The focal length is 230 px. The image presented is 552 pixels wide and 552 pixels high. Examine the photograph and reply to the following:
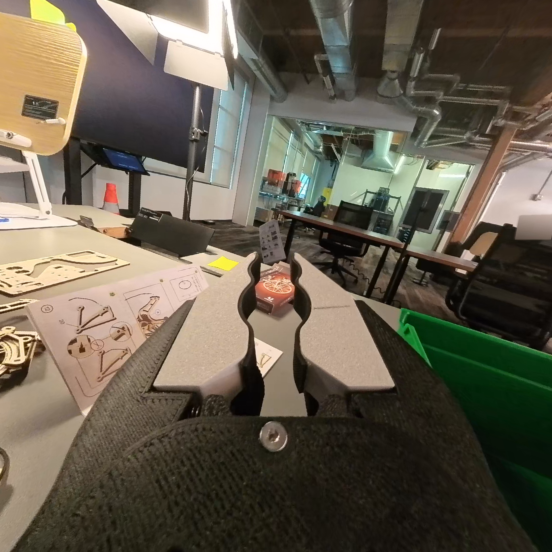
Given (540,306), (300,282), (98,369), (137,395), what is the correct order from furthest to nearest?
(540,306) > (98,369) > (300,282) > (137,395)

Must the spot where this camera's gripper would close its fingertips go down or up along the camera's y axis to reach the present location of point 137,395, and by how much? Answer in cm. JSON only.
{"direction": "down", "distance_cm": 4.5}

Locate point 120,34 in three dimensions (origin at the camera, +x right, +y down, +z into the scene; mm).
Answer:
(-906, -1405, 1350)

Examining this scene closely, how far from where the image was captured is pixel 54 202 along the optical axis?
2.134 m

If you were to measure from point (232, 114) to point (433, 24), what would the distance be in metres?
3.325

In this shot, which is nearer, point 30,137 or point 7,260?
point 7,260

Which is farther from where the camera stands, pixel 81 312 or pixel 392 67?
pixel 392 67

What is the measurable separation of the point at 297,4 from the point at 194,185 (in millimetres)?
2826

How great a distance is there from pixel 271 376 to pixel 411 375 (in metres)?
0.192

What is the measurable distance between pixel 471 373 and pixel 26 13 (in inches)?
76.84

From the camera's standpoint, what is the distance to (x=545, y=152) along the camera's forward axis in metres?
3.743

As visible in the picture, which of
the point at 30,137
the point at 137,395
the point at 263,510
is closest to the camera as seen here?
the point at 263,510

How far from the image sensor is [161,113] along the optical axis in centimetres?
171.1

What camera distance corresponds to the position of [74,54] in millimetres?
424

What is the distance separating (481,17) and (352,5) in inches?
59.72

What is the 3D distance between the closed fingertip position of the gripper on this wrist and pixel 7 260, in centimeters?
42.7

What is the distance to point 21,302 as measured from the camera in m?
0.238

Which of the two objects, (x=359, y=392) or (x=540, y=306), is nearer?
(x=359, y=392)

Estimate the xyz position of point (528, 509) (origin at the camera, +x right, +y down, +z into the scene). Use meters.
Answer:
(0.186, 0.172, 0.171)

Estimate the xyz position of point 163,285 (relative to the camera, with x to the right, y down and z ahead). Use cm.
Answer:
(-12.3, 1.0, 25.4)

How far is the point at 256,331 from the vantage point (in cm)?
30.9

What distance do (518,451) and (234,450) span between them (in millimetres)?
292

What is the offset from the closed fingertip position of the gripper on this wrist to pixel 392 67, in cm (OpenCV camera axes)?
(159.4, -284.7, 302.7)

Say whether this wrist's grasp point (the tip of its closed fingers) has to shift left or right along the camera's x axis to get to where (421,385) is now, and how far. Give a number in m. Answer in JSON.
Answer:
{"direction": "right", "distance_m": 0.040}

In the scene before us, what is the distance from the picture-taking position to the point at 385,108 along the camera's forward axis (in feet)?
13.471

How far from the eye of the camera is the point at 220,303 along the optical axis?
0.094 metres

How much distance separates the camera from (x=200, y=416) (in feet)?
0.205
